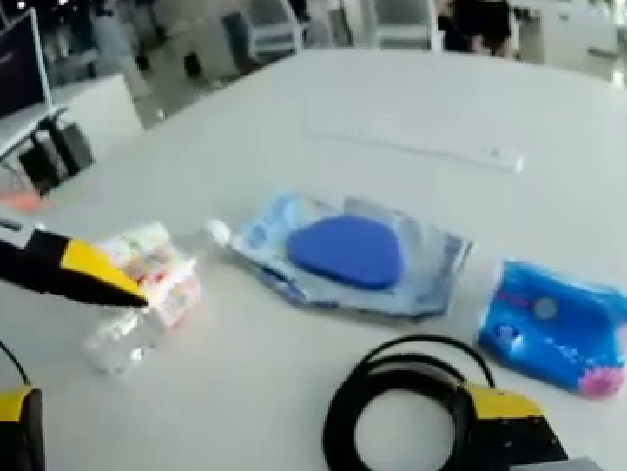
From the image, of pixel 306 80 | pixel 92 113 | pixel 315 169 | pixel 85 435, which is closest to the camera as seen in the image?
pixel 85 435

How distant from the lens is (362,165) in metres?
0.475

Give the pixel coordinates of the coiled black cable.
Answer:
(400, 431)

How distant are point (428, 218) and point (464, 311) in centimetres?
12.5

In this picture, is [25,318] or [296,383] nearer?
[296,383]

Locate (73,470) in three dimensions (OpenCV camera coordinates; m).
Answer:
(-0.170, 0.182, 0.193)

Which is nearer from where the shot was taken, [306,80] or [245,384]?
[245,384]

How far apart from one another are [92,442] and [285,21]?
9.672ft

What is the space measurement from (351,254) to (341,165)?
0.188 metres

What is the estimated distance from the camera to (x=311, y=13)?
3.066m

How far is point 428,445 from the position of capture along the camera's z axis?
0.655 ft

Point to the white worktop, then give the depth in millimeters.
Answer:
[252,397], 245 millimeters

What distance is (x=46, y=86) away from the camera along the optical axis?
1.907 ft

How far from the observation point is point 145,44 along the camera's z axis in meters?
4.416

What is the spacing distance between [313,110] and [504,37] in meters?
2.272

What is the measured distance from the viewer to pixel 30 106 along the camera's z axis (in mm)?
613

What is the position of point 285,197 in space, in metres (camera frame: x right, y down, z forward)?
(-0.029, -0.041, 0.393)

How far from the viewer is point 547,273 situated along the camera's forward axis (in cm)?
23.8

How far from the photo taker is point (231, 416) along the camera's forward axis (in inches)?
9.18
